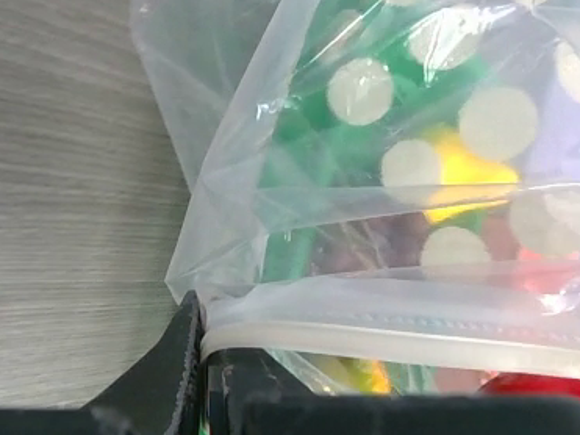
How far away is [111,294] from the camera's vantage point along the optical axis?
286 millimetres

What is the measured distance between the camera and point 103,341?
288 millimetres

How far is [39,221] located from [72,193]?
0.019 metres

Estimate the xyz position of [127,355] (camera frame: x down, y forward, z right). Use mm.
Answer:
(70, 304, -83)

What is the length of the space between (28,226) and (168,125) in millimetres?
81

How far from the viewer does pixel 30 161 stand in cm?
23.5

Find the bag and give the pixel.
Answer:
[457, 88]

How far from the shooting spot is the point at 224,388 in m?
0.088

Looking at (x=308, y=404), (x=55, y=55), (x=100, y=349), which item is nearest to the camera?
(x=308, y=404)

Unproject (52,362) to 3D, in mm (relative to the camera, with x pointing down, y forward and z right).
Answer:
(66, 266, -108)

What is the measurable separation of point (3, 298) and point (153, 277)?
0.083m

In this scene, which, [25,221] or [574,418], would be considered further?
[25,221]

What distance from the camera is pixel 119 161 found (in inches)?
10.69

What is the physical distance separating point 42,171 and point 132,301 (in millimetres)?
86

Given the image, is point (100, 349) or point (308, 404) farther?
point (100, 349)

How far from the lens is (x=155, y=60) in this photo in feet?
0.879

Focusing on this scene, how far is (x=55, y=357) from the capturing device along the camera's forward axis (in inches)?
10.50

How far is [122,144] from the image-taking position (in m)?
0.271
